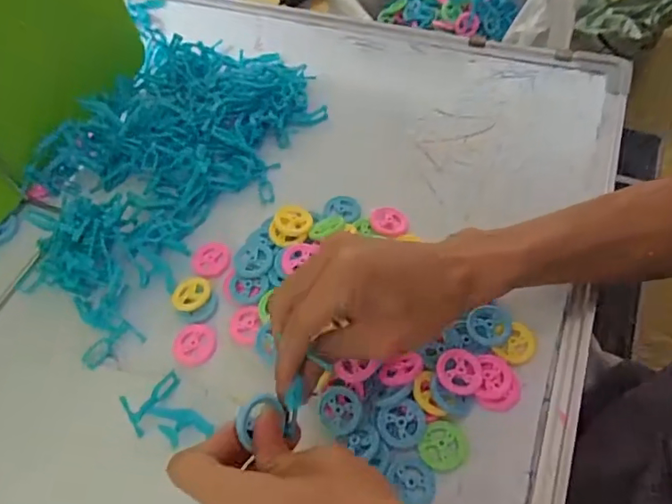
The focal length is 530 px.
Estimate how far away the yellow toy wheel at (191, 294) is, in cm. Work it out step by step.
Edges: (172, 294), (211, 294)
Real span ≈ 2.9 cm
Apparent span = 211 - 172 = 39 px
Distance = focal length · real span / apparent span = 530 · 2.9 / 39 = 39.4 cm
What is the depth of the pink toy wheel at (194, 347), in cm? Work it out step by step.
Edges: (172, 345), (216, 345)
Real span ≈ 3.1 cm
Apparent span = 216 - 172 = 44 px
Distance = focal length · real span / apparent span = 530 · 3.1 / 44 = 37.3 cm
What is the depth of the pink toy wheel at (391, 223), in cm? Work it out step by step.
Edges: (369, 221), (408, 221)
Real span ≈ 3.1 cm
Apparent span = 408 - 369 = 39 px
Distance = focal length · real span / apparent span = 530 · 3.1 / 39 = 42.1 cm
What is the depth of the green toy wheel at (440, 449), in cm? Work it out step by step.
Edges: (442, 419), (442, 473)
Real span ≈ 3.3 cm
Apparent span = 473 - 419 = 54 px
Distance = focal length · real span / apparent span = 530 · 3.3 / 54 = 32.4 cm
